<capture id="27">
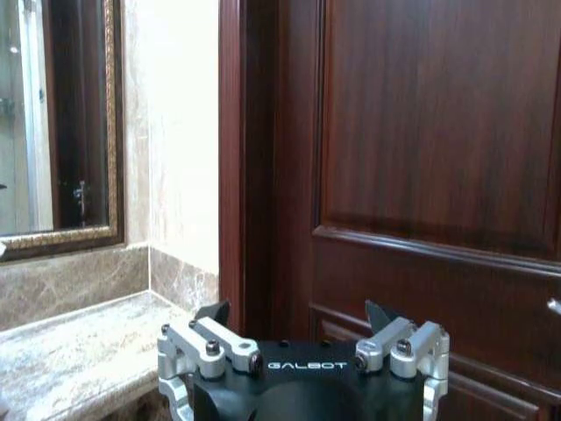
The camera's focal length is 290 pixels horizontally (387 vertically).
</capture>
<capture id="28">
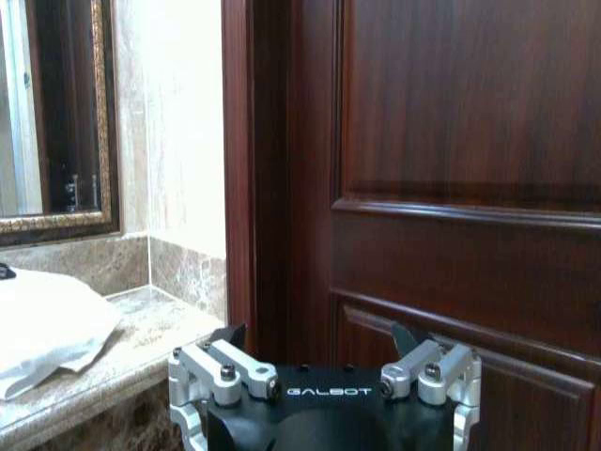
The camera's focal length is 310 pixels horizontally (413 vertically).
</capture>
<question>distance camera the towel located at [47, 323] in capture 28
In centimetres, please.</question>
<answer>49.9 centimeters</answer>
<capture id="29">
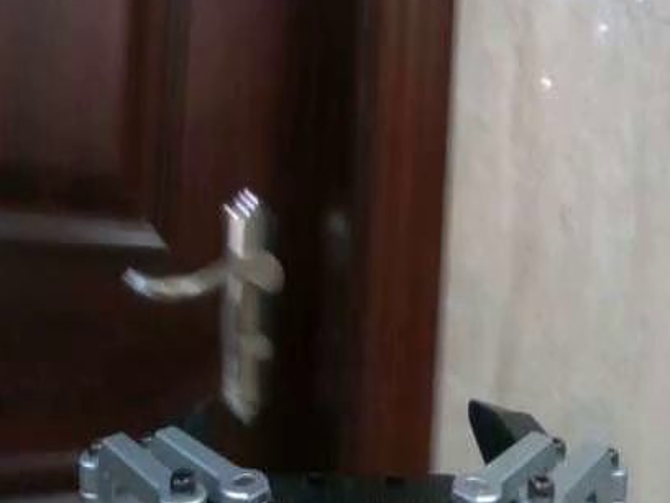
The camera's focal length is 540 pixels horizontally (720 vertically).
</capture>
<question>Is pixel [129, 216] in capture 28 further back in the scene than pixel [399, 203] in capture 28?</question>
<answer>yes</answer>
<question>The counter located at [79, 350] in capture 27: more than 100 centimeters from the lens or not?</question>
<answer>no</answer>
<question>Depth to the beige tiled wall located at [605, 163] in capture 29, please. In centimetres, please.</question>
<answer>51.0 centimeters</answer>
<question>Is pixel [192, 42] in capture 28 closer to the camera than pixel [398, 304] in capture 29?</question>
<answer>no</answer>
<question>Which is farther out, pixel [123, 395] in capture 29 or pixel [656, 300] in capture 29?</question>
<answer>pixel [656, 300] in capture 29</answer>
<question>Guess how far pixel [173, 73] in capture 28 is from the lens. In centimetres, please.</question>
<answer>77.0 centimeters</answer>
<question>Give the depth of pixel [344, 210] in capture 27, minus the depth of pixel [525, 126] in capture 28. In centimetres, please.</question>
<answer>18.6 centimeters</answer>
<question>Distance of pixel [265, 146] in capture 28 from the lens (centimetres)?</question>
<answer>61.6 centimeters</answer>
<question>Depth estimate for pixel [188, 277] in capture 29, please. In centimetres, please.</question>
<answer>44.0 centimeters</answer>
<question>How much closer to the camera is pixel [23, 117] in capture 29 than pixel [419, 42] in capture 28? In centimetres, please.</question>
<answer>9.1 centimeters</answer>
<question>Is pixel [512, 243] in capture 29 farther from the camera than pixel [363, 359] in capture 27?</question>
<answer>yes</answer>
